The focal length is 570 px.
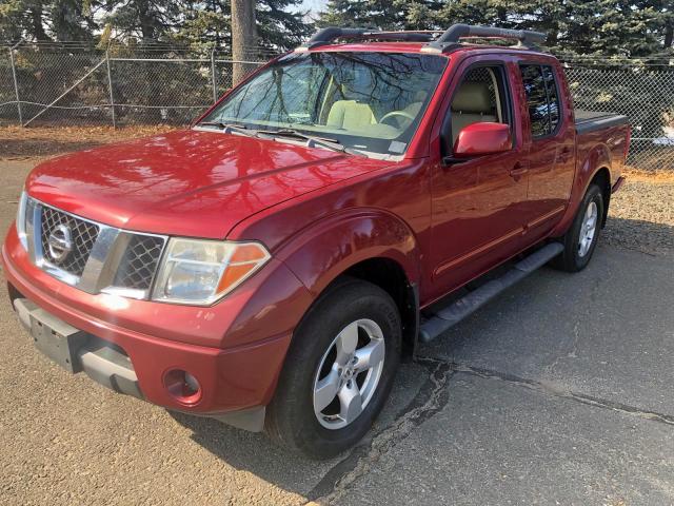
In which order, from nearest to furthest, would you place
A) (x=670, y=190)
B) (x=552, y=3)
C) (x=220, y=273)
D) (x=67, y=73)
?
(x=220, y=273) → (x=670, y=190) → (x=552, y=3) → (x=67, y=73)

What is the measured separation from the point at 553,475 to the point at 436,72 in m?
2.25

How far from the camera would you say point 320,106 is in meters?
3.52

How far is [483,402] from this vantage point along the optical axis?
10.7 ft

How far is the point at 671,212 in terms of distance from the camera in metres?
7.70

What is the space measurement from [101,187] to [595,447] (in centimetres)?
270

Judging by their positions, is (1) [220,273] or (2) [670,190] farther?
(2) [670,190]

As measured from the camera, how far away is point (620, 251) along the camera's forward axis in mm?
6199

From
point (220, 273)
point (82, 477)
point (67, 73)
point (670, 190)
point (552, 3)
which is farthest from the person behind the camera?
point (67, 73)

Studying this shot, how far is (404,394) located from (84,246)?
1917 mm

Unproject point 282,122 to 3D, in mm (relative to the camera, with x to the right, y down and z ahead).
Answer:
(-338, -811, 3562)

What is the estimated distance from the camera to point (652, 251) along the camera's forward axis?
20.4 feet

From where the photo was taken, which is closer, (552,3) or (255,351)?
(255,351)

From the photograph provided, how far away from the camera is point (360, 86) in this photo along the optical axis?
3.50 meters

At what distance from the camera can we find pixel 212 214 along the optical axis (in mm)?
2225

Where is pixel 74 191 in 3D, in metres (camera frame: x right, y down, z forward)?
(-1.16, -0.27, 2.53)

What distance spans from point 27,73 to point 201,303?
1595 centimetres

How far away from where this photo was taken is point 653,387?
11.5 ft

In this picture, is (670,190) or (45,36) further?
(45,36)

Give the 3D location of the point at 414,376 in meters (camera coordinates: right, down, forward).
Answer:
(0.47, 0.76, 3.50)

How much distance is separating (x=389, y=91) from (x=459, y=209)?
812 mm

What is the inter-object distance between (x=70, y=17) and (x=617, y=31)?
1398 centimetres

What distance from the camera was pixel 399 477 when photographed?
2.65 m
